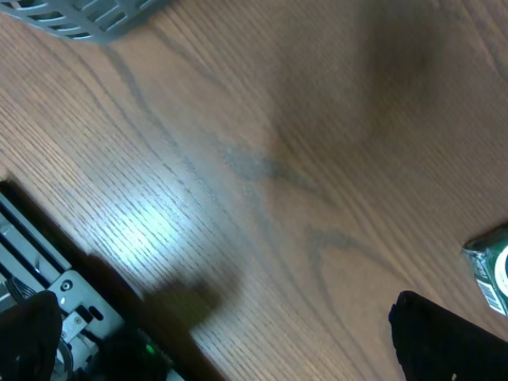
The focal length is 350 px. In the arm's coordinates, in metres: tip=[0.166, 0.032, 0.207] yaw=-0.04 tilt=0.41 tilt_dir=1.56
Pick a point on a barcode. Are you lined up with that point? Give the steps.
Barcode: pixel (487, 289)
Spot straight below the gripper: (225, 215)
Error right in the image: about 0.231 m
Error up in the image: about -0.060 m
Image right, in the arm's axes = (cos(yaw), sin(yaw)) = (cos(-0.04), sin(-0.04)) = (0.999, -0.040)
Image up, in the arm's axes = (-sin(yaw), cos(yaw)) = (0.040, 0.999)
Move = error right * image right + error up * image up = 0.231 * (0.999, -0.040) + (-0.060) * (0.040, 0.999) = (0.228, -0.069) m
Target = tip + move = (0.166, 0.032) + (0.228, -0.069) = (0.394, -0.037) m
Distance to move = sqrt(0.228^2 + (-0.069)^2) = 0.238 m
Lined up (within 0.02 m)? 0.238 >= 0.02, so no
